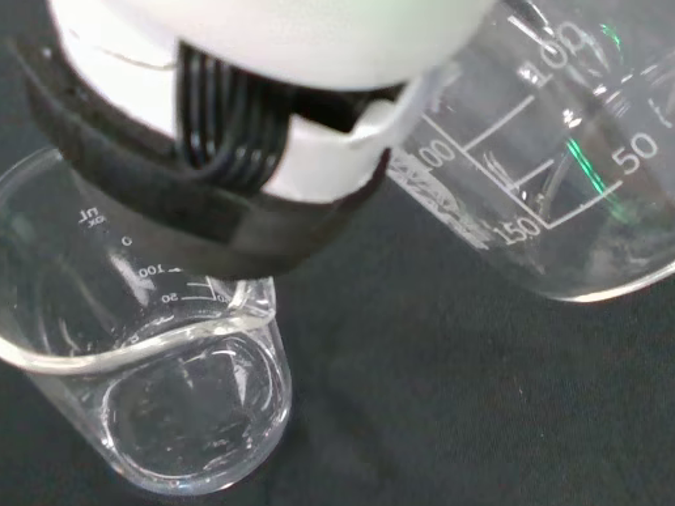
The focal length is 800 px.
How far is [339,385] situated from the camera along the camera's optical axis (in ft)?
0.882

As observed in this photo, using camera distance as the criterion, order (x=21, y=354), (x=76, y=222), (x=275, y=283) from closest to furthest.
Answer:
(x=21, y=354)
(x=76, y=222)
(x=275, y=283)

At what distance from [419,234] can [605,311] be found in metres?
0.073

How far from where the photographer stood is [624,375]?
265 mm

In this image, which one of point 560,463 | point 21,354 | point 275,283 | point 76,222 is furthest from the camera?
point 275,283

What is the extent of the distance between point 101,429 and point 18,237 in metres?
0.084

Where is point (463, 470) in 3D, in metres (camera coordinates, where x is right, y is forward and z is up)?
(0.040, 0.250, -0.069)

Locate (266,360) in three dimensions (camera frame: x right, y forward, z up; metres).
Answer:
(-0.025, 0.275, -0.037)

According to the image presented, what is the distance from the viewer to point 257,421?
0.262 m

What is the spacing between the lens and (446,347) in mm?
275

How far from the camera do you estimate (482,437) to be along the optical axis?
0.838ft

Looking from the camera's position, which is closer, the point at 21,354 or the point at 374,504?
the point at 21,354

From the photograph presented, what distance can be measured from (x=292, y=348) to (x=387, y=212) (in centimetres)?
6.9

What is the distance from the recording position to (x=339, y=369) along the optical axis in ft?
0.892

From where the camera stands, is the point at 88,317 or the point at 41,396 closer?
the point at 88,317

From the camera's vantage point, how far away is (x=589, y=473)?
24.6cm

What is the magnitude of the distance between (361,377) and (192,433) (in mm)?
58

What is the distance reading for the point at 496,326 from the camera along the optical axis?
0.279 metres

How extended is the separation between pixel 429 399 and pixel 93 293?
112mm

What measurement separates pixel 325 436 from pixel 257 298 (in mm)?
91

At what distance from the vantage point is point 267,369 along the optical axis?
0.894ft

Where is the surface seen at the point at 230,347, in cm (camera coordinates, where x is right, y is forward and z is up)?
(-3.7, 27.6, -3.3)

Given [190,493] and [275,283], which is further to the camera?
[275,283]
